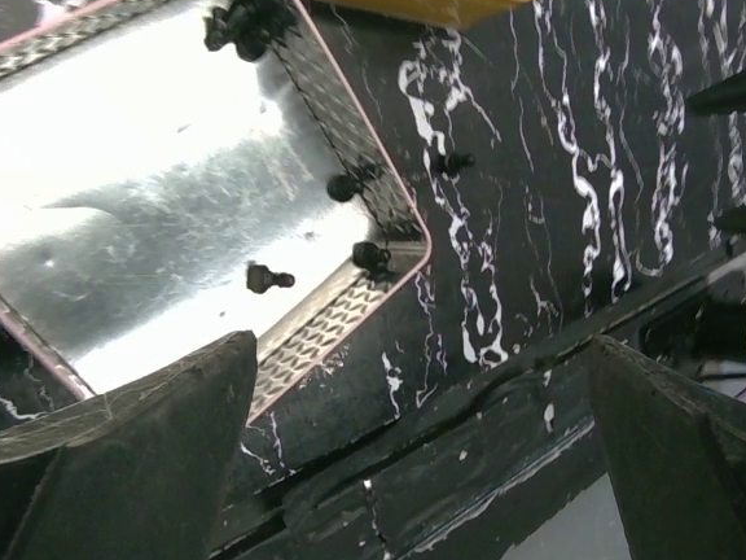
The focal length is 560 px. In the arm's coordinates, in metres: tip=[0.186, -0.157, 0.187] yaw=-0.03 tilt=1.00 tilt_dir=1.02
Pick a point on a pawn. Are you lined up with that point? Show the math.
Pawn: at (264, 278)
Spot straight below the gripper: (217, 295)
Error right in the image ≈ 0.022 m
Error up in the image ≈ 0.009 m
Image right, in the arm's axes = (cos(yaw), sin(yaw)) = (cos(-0.03), sin(-0.03)) = (1.000, -0.030)
Image up, in the arm's axes = (-sin(yaw), cos(yaw)) = (0.030, 1.000)
Move = error right × image right + error up × image up = 0.022 × (1.000, -0.030) + 0.009 × (0.030, 1.000) = (0.022, 0.008) m
New position = tip + move = (0.186, -0.157) + (0.022, 0.008) = (0.208, -0.149) m
Length of the move = √(0.022² + 0.008²) = 0.023 m
Lined up (within 0.02 m)? 0.023 ≥ 0.02, so no
